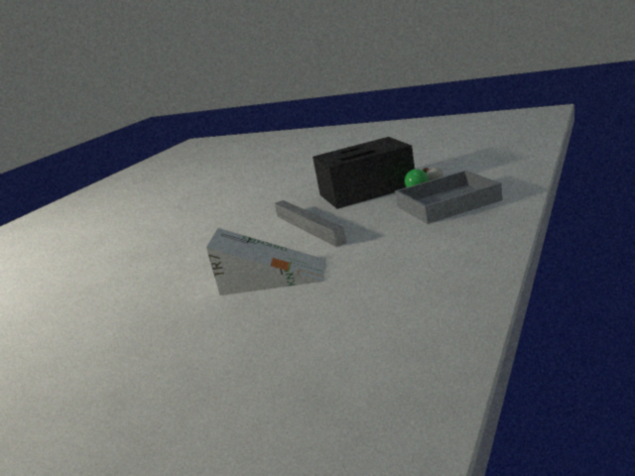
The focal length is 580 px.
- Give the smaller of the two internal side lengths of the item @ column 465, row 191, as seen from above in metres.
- Approximately 0.068 metres
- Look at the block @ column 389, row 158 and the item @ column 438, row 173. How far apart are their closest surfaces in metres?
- Approximately 0.013 metres
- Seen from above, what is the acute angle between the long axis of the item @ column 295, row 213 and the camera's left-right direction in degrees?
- Approximately 61°
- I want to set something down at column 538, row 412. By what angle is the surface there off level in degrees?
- Approximately 0°
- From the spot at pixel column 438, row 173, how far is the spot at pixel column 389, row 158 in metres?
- Approximately 0.066 metres
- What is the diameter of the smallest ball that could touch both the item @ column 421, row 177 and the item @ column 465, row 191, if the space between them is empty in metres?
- Approximately 0.016 metres
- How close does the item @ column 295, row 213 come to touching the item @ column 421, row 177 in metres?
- Approximately 0.132 metres
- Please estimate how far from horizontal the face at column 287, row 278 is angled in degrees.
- Approximately 90°
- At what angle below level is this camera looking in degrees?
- Approximately 22°
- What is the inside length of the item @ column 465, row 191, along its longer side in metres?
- Approximately 0.091 metres
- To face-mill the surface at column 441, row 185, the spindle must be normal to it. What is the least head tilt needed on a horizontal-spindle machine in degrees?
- Approximately 1°
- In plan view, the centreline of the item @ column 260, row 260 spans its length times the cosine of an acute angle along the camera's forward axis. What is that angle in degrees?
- Approximately 82°
